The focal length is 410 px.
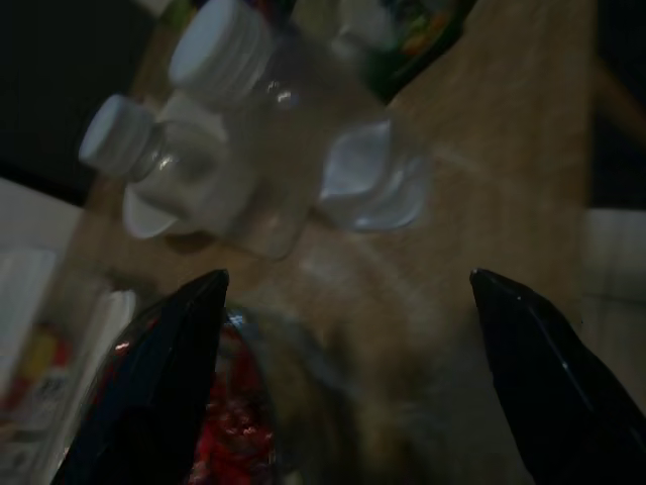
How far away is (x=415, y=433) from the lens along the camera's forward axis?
0.575ft

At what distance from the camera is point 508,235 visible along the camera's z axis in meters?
0.179

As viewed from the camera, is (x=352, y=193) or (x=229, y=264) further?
(x=229, y=264)

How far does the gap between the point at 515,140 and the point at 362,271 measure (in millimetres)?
100

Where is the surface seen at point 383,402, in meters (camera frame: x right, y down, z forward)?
(0.026, 0.075, 0.191)

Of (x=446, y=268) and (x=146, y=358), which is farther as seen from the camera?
(x=446, y=268)

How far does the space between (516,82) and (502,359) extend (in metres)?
0.165

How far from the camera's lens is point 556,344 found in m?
0.074

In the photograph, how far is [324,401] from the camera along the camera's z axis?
0.212 metres

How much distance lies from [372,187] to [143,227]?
0.708 ft

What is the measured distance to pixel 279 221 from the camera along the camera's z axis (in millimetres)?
270

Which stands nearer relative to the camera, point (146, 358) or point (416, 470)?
point (146, 358)

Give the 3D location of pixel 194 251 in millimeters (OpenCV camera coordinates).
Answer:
(-117, 8, 363)

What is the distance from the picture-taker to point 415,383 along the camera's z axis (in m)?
0.184

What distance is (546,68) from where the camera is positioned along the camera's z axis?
0.196 m

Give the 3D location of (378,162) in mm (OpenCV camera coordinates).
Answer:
(27, -41, 213)

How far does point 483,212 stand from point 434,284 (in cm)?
4.1

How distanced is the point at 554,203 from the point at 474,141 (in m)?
0.055

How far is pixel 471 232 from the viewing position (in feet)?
0.629

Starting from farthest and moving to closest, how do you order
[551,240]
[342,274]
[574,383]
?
[342,274] > [551,240] > [574,383]

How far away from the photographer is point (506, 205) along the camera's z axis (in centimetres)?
18.5

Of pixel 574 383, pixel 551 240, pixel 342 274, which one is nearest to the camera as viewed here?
pixel 574 383

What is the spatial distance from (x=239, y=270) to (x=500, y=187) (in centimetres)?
19.1
